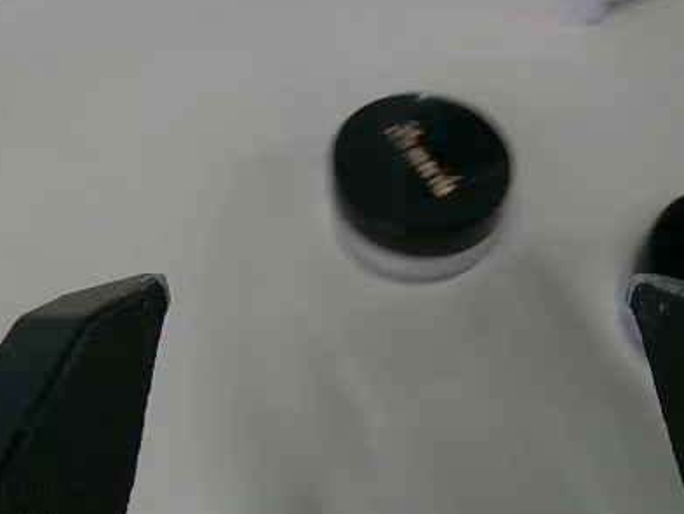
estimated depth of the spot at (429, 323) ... 0.195 m
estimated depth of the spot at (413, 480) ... 0.169 m
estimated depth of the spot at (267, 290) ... 0.201 m
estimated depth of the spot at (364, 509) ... 0.165 m
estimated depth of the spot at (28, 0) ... 0.283 m
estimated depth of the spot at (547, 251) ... 0.208 m
